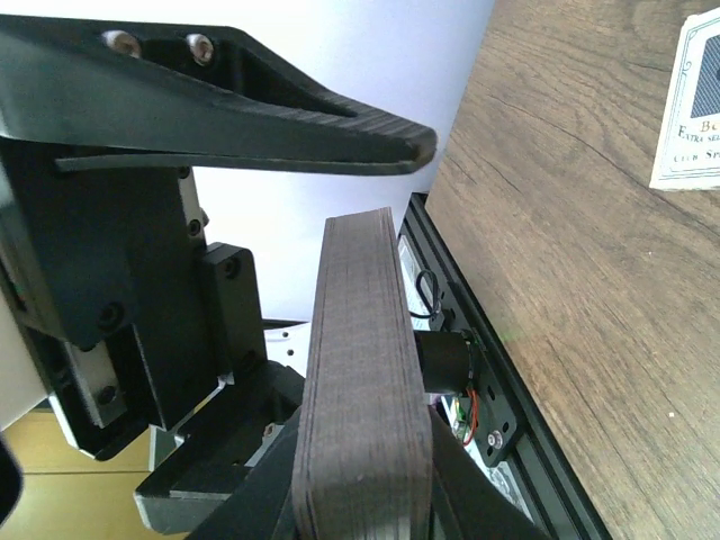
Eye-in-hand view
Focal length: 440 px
Compare the depth of the spot at (381, 45) and the spot at (348, 207). Which is farther? Format: JSON
Answer:
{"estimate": "spot at (348, 207)"}
Depth of the spot at (401, 354) from the viewer (centimetres)? Format: JSON
Answer:
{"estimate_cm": 6.8}
What's the camera's distance to the spot at (557, 298) (centimetres)? Format: JSON
Answer:
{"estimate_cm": 34.4}
how far between the spot at (348, 207) and the spot at (255, 178)
I need it in centimetres. Format: JSON
Answer:
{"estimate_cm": 14.5}
Give me the depth of the spot at (63, 196). I need it in centimetres. Format: JSON
Answer:
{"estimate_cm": 10.2}
Of the spot at (673, 467) and the spot at (255, 178), which sits deeper in the scene? Format: JSON
Answer:
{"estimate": "spot at (255, 178)"}
